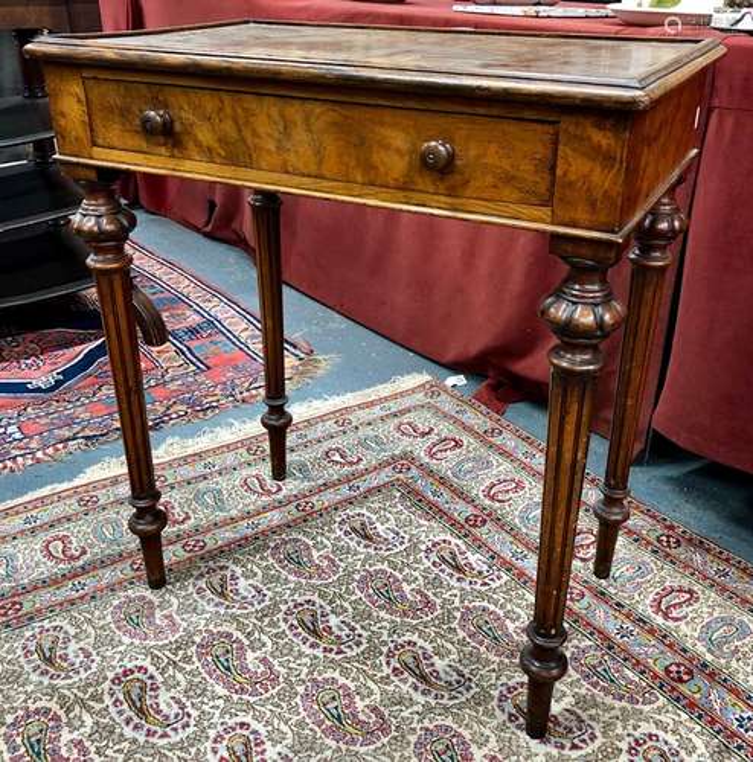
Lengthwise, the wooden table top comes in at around 0.86 m.
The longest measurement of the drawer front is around 0.57 m.
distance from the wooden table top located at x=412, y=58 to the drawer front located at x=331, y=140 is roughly 0.15 m
